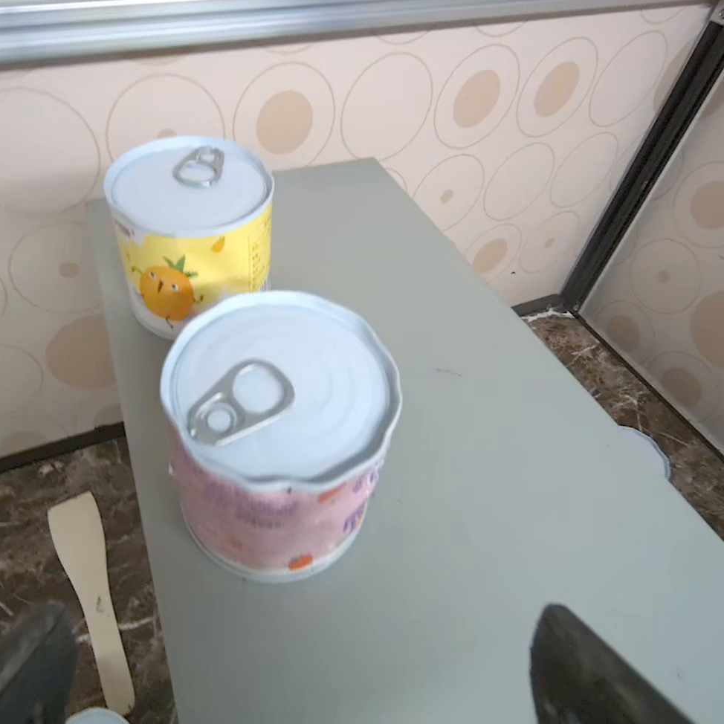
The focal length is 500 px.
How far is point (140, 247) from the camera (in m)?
0.213
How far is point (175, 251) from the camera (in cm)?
20.8
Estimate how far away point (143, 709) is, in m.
0.442
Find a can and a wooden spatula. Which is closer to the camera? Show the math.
Can: at (280, 381), depth ≈ 15.9 cm
Wooden spatula: at (77, 530), depth ≈ 53.6 cm
Compare the depths: 15.9 < 53.6
Closer: can
